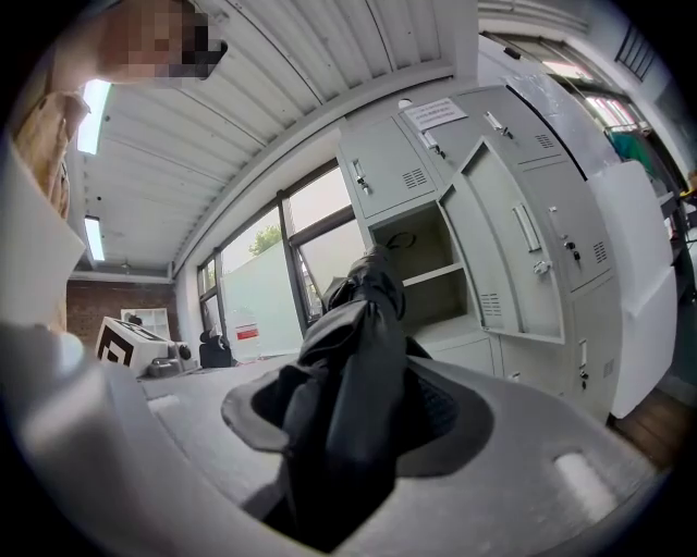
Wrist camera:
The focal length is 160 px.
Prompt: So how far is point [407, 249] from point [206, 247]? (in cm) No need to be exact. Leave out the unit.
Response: 322

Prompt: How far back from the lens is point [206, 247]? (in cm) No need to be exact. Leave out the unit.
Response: 233

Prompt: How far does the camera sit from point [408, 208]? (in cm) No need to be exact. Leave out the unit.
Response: 50

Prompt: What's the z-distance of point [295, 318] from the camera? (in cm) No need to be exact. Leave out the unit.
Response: 166

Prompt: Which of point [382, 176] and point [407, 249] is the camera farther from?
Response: point [407, 249]

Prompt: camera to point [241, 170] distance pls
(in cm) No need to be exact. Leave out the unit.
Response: 159

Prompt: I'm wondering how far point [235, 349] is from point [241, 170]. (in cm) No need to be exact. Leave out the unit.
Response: 200

